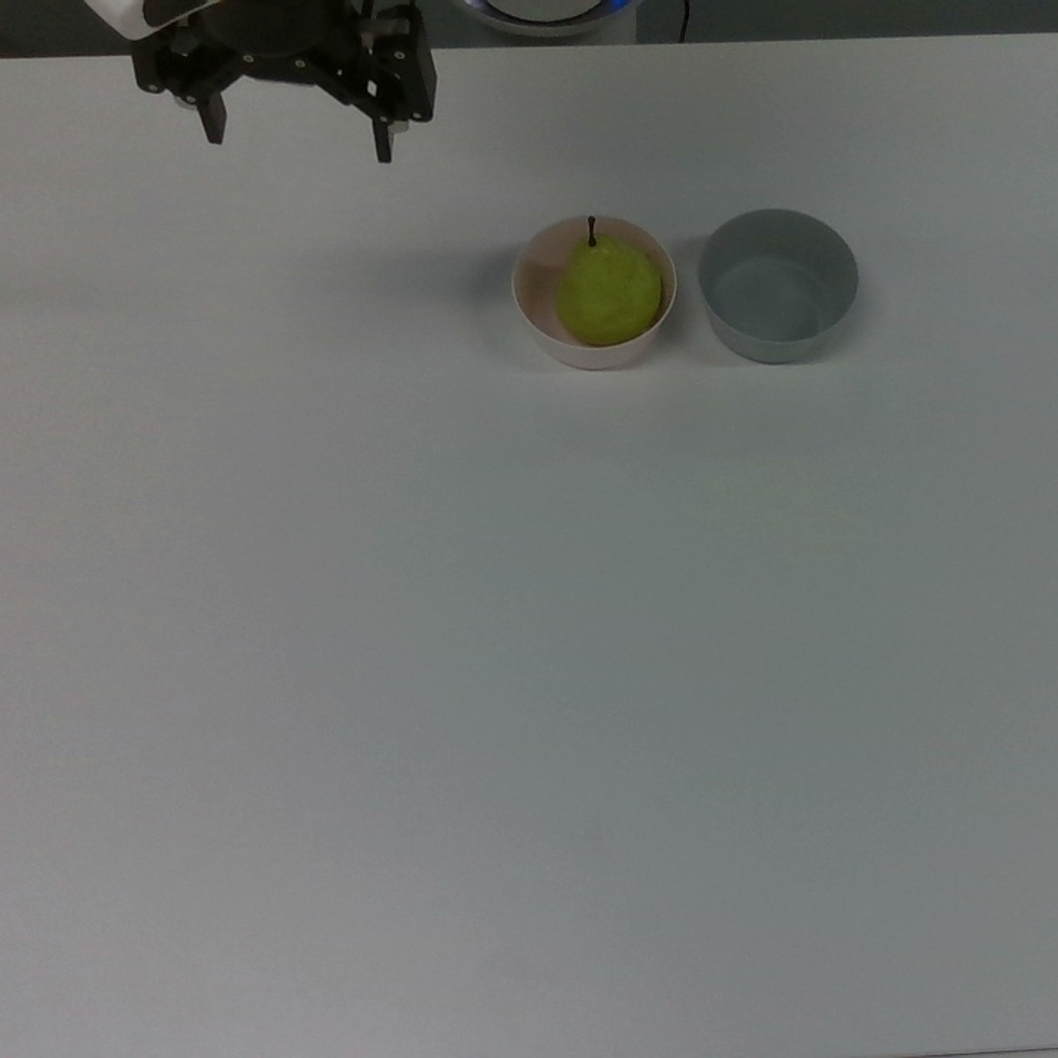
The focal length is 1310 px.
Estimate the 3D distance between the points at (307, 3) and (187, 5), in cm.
6.2
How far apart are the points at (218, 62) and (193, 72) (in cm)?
3.5
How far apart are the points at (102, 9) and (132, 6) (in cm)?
1.3
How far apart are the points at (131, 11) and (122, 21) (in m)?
0.006
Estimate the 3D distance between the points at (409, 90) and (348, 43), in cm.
4.0
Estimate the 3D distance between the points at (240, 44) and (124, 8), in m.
0.085
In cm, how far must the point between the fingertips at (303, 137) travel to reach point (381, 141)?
5.2
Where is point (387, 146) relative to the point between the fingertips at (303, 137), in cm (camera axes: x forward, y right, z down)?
-1.3, 5.0, 0.9
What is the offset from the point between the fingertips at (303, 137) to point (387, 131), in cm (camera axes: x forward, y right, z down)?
-2.2, 5.2, 0.3
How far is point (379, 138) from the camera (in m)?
0.720
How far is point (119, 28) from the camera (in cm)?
54.0
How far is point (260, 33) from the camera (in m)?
0.604
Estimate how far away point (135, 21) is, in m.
0.541
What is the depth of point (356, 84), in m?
0.677
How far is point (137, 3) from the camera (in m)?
0.534
